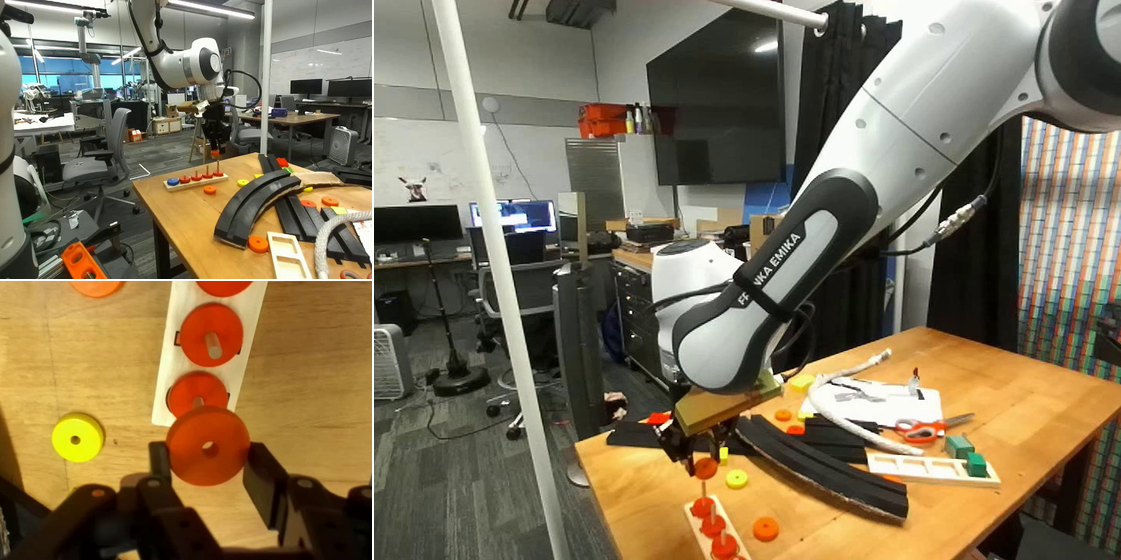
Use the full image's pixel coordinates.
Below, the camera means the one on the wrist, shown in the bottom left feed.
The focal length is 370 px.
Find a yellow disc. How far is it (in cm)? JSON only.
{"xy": [77, 437], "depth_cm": 27.7}
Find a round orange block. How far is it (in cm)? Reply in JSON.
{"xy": [205, 470], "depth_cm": 16.6}
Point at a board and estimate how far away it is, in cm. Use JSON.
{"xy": [164, 403], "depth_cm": 26.0}
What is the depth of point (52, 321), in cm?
24.5
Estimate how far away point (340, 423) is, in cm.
25.8
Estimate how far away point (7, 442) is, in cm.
28.7
